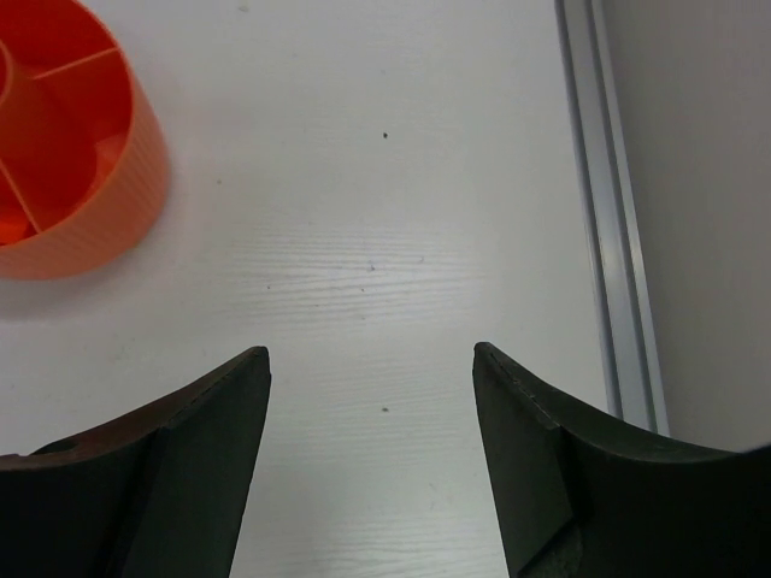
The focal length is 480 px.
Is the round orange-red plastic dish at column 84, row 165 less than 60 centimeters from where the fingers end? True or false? True.
